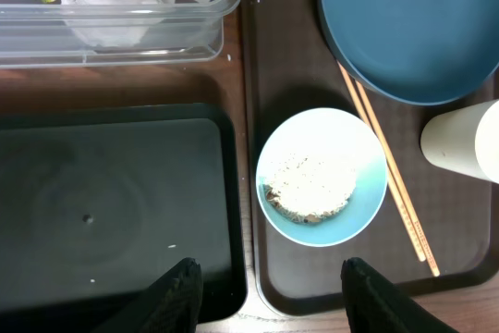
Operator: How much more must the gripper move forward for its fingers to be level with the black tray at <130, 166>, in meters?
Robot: 0.172 meters.
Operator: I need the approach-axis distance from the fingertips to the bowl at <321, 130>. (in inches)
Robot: 7.7 inches.
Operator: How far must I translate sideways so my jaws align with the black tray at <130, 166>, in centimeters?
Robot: 12.5 centimeters left.
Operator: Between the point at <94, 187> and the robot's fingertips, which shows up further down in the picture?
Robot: The robot's fingertips.
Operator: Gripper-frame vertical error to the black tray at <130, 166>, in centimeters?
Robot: 4.7 centimeters down.
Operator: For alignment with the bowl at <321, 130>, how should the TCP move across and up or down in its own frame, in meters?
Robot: 0.048 meters right, then 0.021 meters down.
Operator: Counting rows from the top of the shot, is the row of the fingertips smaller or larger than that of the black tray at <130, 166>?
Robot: Larger.
